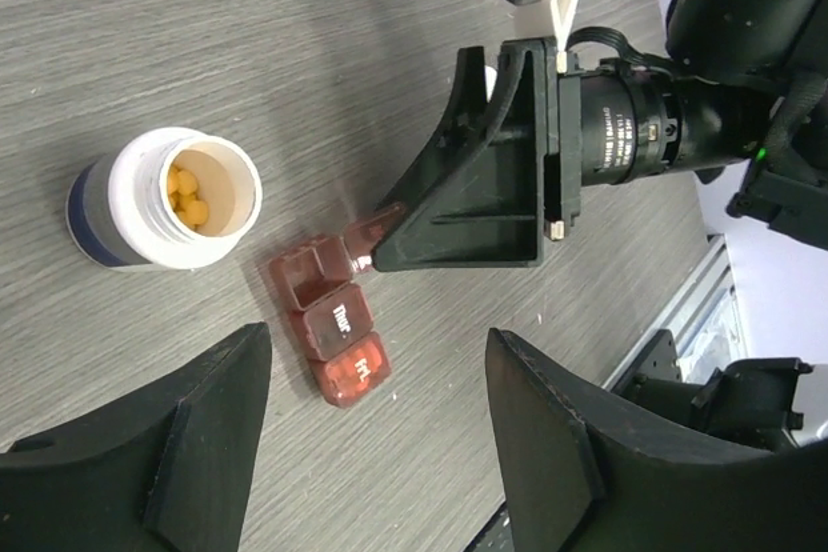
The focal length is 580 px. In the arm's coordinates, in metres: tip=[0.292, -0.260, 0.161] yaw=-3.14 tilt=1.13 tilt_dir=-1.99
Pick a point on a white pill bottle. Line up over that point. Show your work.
White pill bottle: pixel (130, 232)
Where the gripper would land: (165, 331)
Gap right in the image ~ -0.038 m
Gap up in the image ~ 0.033 m
Image right, in the arm's axes = (cos(yaw), sin(yaw)) = (cos(-3.14), sin(-3.14)) = (-1.000, -0.002)
Image up, in the arm's axes = (-sin(yaw), cos(yaw)) = (0.002, -1.000)
Move = gap right * image right + gap up * image up = -0.038 * (-1.000, -0.002) + 0.033 * (0.002, -1.000) = (0.038, -0.033) m
Goal = tip + move = (0.292, -0.260) + (0.038, -0.033) = (0.330, -0.293) m
Distance to move = sqrt(0.038**2 + (-0.033)**2) = 0.050 m
Lined up already (within 0.02 m)? 0.050 >= 0.02, so no
